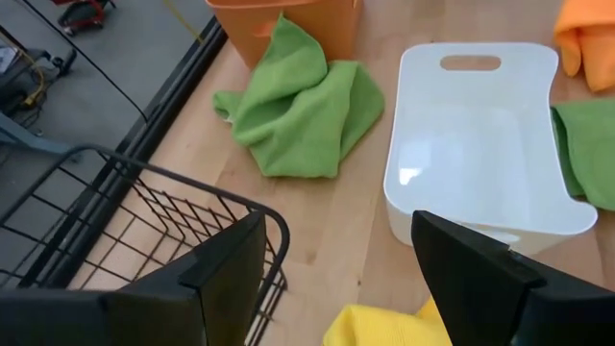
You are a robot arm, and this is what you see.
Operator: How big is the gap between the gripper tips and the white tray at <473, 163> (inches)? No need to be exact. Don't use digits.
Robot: eleven inches
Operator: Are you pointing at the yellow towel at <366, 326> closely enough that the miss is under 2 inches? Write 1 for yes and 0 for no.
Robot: 0
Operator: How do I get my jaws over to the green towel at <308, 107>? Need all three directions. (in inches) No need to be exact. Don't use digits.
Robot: left zero inches, up zero inches and forward ten inches
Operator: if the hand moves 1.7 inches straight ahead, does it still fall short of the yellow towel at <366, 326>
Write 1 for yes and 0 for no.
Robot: 1
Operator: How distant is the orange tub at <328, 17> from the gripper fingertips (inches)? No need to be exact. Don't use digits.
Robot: thirteen inches
